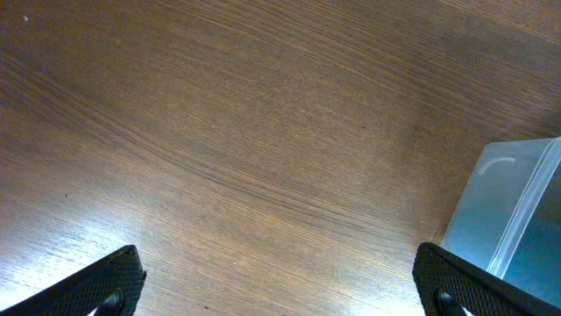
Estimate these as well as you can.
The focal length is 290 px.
Input: Should the jaws be shifted right to match up with the container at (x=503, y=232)? (yes/no)
Output: Yes
Input: Along the approach vector, what's the offset from the TCP to the container? Reply in plain English.
Output: 9.3 centimeters.
